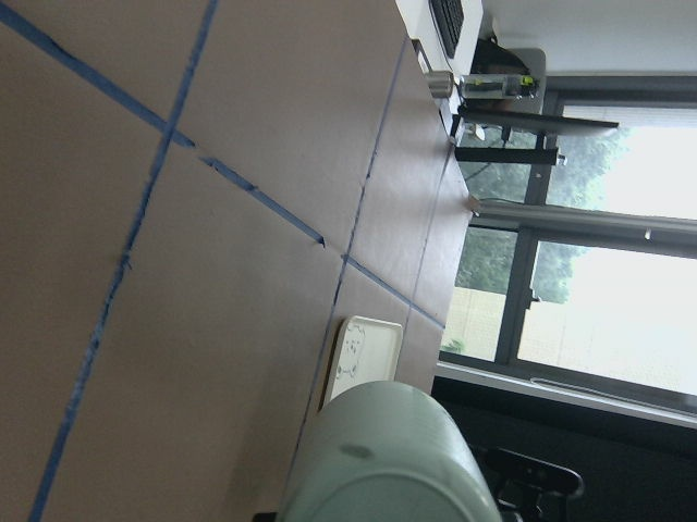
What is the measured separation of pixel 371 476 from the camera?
0.624ft

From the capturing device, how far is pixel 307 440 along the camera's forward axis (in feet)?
0.802

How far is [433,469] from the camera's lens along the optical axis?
0.629 ft

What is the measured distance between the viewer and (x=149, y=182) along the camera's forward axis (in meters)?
0.409

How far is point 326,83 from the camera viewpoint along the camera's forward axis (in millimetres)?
687

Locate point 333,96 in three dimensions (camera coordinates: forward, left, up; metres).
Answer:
(0.712, 0.021, 0.236)

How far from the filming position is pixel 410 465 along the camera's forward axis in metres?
0.193

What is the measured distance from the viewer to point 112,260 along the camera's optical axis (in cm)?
38.8

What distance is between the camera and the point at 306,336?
2.507 feet

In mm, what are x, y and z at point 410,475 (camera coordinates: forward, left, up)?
(189, -23, -79)

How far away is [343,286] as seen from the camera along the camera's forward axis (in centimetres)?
83.3
